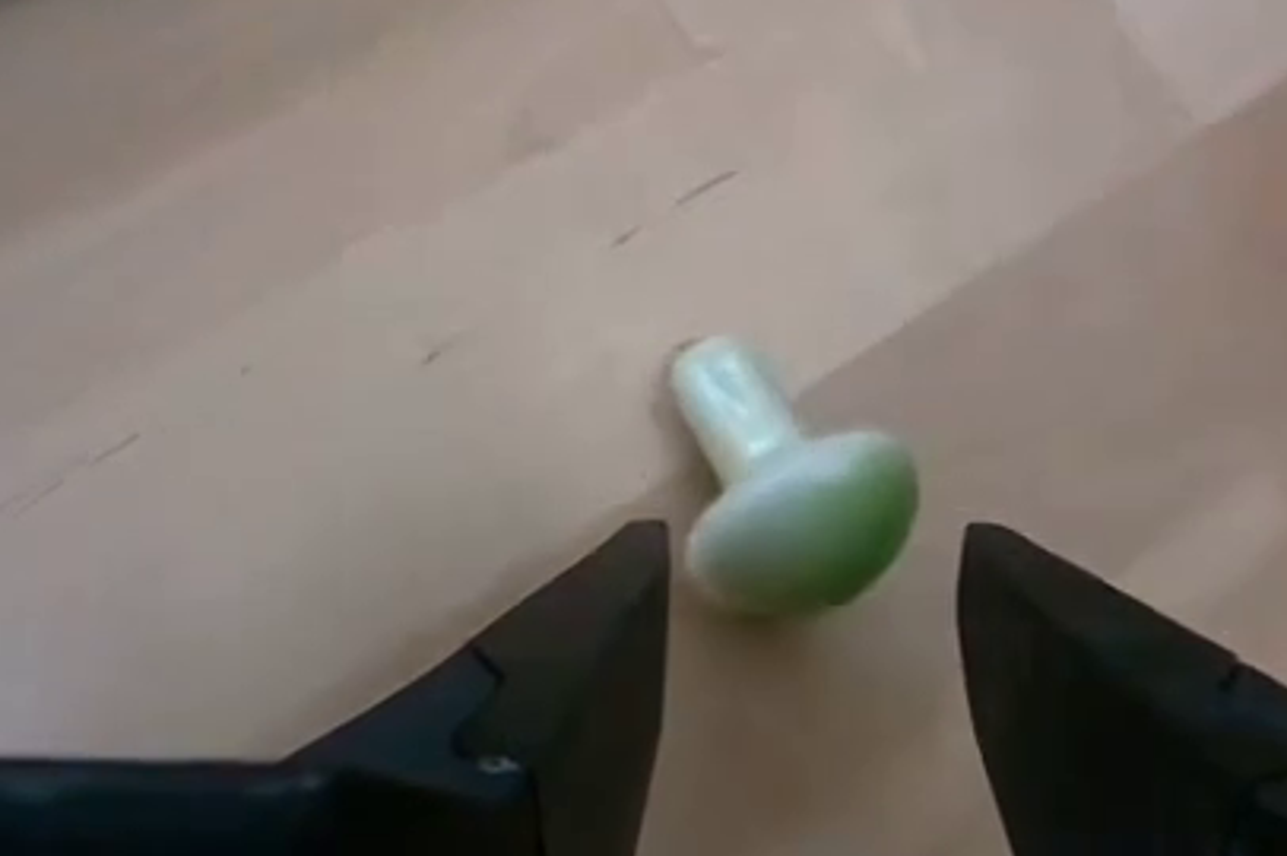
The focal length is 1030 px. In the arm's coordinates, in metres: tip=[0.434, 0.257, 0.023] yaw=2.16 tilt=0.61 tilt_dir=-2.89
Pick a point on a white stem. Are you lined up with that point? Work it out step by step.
White stem: pixel (733, 404)
Going straight down, the gripper lands at: (793, 581)
Error right in the image ≈ -0.004 m
Error up in the image ≈ 0.021 m
Image right, in the arm's axes = (cos(yaw), sin(yaw)) = (cos(2.16), sin(2.16)) = (-0.556, 0.831)
Image up, in the arm's axes = (-sin(yaw), cos(yaw)) = (-0.831, -0.556)
Move = error right × image right + error up × image up = -0.004 × (-0.556, 0.831) + 0.021 × (-0.831, -0.556) = (-0.015, -0.015) m
Goal = tip + move = (0.434, 0.257) + (-0.015, -0.015) = (0.419, 0.242) m
Length of the move = √((-0.015)² + (-0.015)²) = 0.021 m
Lined up (within 0.02 m)? 0.021 ≥ 0.02, so no
